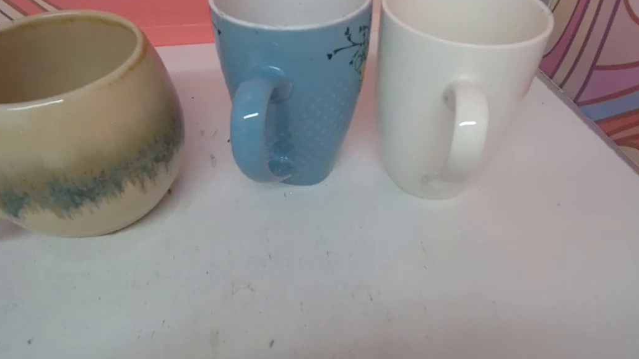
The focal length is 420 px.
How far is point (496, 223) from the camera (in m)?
0.238
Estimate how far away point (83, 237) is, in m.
0.206
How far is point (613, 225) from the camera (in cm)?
23.8
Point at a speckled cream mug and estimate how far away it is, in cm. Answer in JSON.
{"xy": [57, 126], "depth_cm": 16.9}
